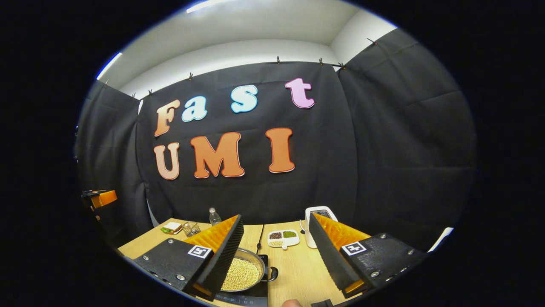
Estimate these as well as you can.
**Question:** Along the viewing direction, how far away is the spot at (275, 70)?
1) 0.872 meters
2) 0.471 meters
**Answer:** 1

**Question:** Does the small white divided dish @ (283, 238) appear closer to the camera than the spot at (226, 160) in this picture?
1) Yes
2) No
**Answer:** 1

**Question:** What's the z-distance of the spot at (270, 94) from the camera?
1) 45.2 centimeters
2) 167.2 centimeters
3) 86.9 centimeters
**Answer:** 3

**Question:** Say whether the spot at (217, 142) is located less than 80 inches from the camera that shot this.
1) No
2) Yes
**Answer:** 2

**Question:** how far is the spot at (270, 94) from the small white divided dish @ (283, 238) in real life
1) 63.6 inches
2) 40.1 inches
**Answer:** 2

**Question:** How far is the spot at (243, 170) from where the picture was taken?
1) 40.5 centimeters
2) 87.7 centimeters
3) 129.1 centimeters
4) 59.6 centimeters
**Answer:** 2

